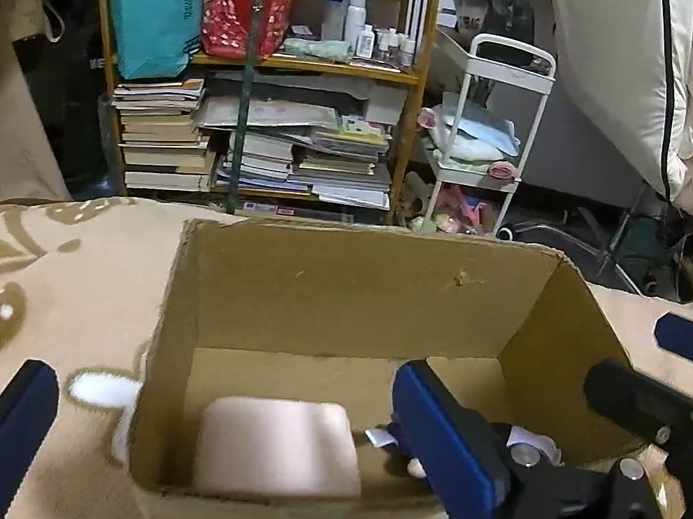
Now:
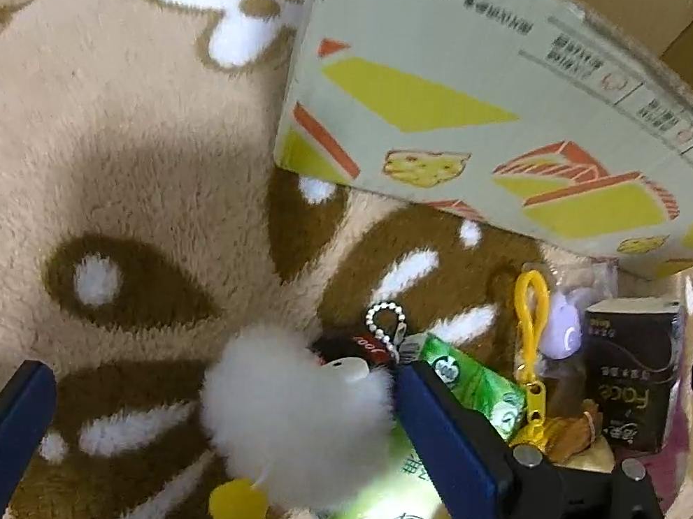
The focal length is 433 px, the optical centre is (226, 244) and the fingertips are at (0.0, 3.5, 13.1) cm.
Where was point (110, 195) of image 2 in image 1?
out of view
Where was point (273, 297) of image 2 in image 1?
out of view
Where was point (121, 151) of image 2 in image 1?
out of view
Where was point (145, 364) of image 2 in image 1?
out of view
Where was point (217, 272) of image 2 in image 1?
out of view
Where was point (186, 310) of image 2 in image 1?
out of view
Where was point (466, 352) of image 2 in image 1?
out of view
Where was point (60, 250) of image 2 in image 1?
out of view
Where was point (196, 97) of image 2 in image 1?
[104, 488]
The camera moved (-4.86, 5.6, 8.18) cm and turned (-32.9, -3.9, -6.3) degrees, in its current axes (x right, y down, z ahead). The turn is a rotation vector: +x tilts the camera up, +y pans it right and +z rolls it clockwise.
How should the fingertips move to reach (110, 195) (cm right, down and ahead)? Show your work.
Match in image 1: out of view, so can't triangulate
Depth by eye ≈ 15.9 cm
Right of the camera ≈ -4.4 cm
Down from the camera ≈ -1.9 cm
Offset = (right, down, depth) - fingertips = (-4.4, -1.9, 15.9) - (0.0, 3.5, 13.1) = (-4.4, -5.4, 2.8) cm
Between the fingers? no
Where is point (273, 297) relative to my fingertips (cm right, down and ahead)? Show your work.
Match in image 1: out of view, so can't triangulate
Depth by eye ≈ 15.2 cm
Right of the camera = (x - centre x) × depth / focal length = (273 - 226) × 15.2 / 433 = 1.6 cm
Down from the camera = (y - centre y) × depth / focal length = (297 - 244) × 15.2 / 433 = 1.9 cm
Offset = (right, down, depth) - fingertips = (1.6, 1.9, 15.2) - (0.0, 3.5, 13.1) = (1.6, -1.6, 2.1) cm
Between the fingers? no
